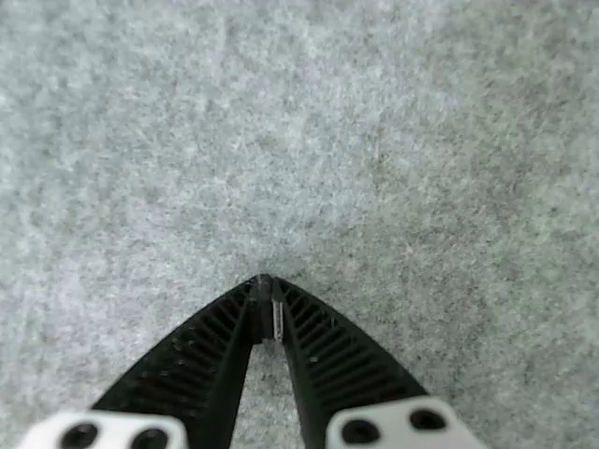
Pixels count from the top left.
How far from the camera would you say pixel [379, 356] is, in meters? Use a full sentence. The distance between the lens and pixel [379, 356] is 0.089 meters.
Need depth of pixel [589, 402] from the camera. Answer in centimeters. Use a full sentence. The z-distance from the camera to pixel [589, 402] is 12.3 centimeters.
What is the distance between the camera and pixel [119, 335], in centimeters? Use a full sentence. In camera coordinates, pixel [119, 335] has a depth of 12.0 centimeters.
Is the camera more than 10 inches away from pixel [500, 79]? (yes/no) No.
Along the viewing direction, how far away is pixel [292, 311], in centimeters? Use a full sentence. Pixel [292, 311] is at a depth of 10.7 centimeters.
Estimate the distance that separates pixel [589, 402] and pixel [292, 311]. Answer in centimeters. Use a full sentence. A string stretched from pixel [589, 402] to pixel [292, 311] would measure 9.3 centimeters.
